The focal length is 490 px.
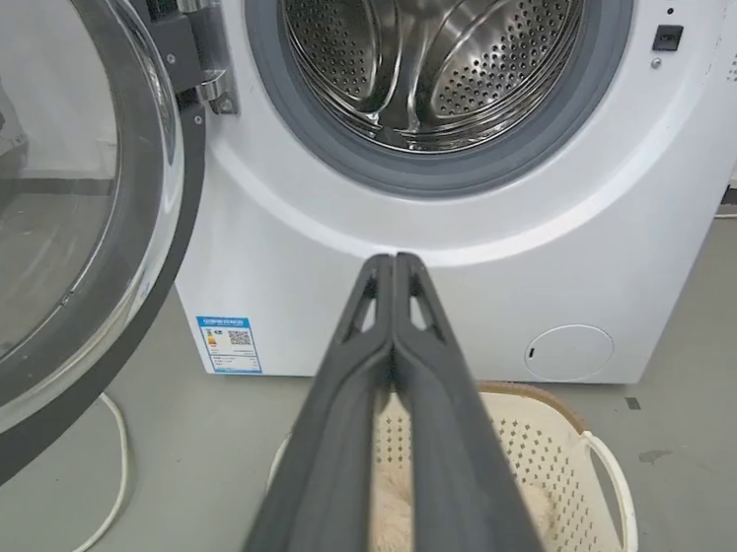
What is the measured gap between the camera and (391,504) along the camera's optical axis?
0.45 metres

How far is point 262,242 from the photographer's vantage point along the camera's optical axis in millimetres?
551

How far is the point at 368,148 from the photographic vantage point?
50.7 cm

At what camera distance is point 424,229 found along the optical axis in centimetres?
53.8

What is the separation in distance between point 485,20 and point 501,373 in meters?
0.52

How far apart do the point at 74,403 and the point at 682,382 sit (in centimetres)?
75.1

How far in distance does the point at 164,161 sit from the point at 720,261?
1003 millimetres

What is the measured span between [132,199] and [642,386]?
69.3cm

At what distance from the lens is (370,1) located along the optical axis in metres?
0.71

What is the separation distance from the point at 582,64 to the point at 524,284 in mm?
248

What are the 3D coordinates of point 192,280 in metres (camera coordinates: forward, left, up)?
(0.595, 0.210, -0.005)

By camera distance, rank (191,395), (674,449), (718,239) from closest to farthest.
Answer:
(674,449) → (191,395) → (718,239)

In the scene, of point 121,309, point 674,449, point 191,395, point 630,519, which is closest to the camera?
point 121,309

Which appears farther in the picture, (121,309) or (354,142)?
(354,142)

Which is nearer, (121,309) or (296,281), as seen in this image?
(121,309)

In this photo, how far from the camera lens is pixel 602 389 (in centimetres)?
68.6

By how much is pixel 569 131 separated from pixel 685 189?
0.13 m

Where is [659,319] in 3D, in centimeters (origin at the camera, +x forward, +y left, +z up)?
(56.9, -35.7, -5.5)

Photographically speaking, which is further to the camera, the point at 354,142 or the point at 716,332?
the point at 716,332

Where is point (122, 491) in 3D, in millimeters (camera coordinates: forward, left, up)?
(611, 294, -258)

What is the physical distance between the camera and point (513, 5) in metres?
0.66

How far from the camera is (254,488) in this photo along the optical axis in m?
0.61

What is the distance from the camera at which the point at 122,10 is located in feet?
0.83
